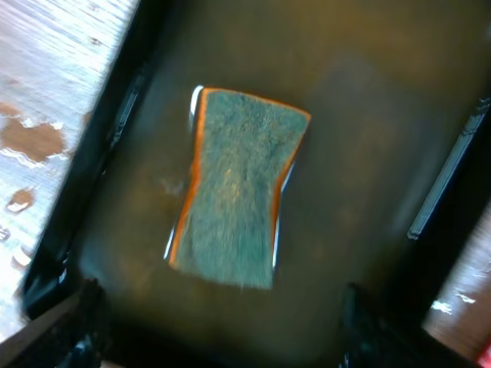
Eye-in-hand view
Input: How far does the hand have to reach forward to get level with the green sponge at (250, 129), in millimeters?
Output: 78 millimetres
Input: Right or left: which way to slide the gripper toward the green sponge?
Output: right
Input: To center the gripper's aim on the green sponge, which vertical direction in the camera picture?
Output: up
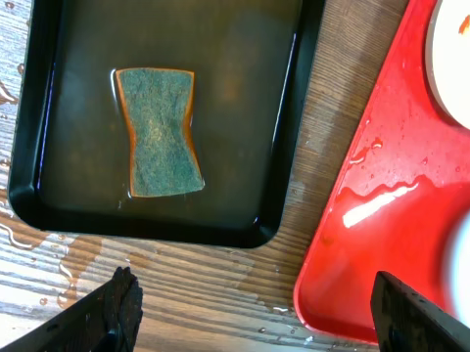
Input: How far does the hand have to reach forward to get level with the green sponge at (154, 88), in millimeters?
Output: 155 millimetres
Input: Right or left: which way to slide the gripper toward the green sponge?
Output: left
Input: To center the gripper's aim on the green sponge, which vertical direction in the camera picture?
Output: up
